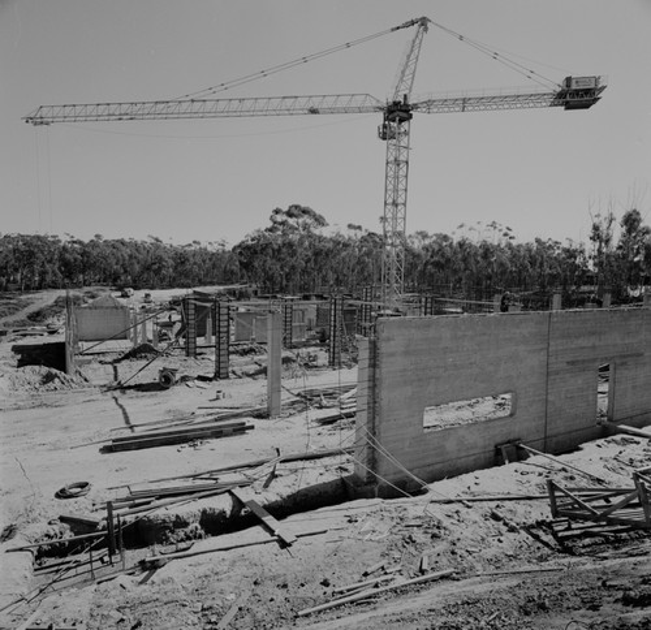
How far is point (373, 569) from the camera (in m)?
7.453
